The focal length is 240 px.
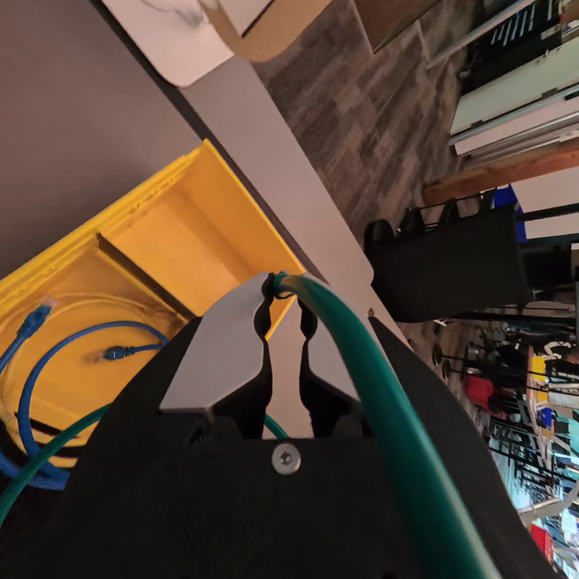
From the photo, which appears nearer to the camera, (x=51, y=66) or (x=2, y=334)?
(x=2, y=334)

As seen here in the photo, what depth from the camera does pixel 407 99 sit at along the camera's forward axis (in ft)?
8.044

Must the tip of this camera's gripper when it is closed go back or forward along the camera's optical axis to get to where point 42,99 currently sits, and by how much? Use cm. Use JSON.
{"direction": "forward", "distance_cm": 10.6}

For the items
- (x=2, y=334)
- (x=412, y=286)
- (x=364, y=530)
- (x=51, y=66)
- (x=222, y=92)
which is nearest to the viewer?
(x=364, y=530)

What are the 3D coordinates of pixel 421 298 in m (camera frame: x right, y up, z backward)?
(0.489, -0.033, -0.900)

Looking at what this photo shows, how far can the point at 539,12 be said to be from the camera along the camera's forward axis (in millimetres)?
3029

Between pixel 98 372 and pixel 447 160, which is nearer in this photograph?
pixel 98 372

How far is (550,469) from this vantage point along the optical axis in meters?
4.049

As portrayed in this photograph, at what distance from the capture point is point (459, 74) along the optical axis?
346.3cm

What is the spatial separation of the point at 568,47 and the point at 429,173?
2.097m

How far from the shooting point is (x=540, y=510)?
1.320m

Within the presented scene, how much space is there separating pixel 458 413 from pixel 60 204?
1.216 ft

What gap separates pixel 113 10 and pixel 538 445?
5.830 m

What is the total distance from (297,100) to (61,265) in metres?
1.692

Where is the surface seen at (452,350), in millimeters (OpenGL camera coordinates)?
(2212, -833, -3297)

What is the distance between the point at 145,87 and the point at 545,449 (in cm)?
623.8

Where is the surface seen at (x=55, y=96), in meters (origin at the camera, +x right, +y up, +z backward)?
(-0.248, 0.204, -0.257)

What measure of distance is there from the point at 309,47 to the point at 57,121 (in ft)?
6.232

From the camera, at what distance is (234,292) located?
0.109 metres

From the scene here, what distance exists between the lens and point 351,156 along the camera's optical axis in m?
1.827

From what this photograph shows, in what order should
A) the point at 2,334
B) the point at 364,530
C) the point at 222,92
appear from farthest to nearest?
the point at 222,92, the point at 2,334, the point at 364,530

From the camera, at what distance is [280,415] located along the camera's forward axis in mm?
461

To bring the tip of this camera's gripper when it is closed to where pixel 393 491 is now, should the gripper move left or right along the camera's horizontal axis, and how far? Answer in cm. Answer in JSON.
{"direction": "right", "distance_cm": 2.1}

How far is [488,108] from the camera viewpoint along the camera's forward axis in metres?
3.087

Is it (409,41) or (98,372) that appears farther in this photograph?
(409,41)

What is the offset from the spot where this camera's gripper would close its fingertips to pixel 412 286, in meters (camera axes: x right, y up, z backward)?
(0.438, 0.003, -0.716)

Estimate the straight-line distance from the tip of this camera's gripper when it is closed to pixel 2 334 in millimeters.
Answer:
280
